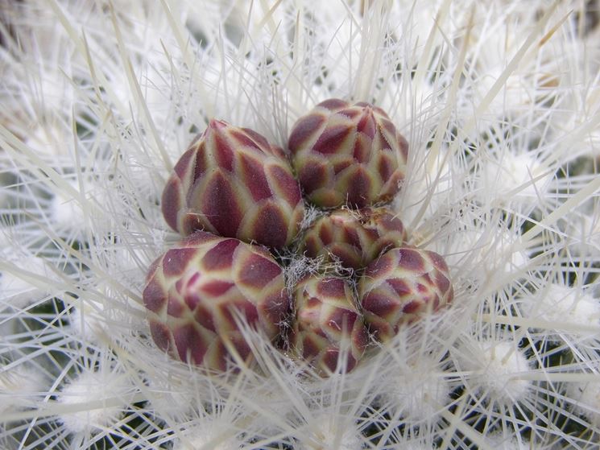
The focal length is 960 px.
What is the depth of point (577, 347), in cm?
15.7
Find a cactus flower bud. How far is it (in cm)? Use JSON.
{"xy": [213, 299], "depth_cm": 13.3}
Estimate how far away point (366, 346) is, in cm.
14.4
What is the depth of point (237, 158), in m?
0.140
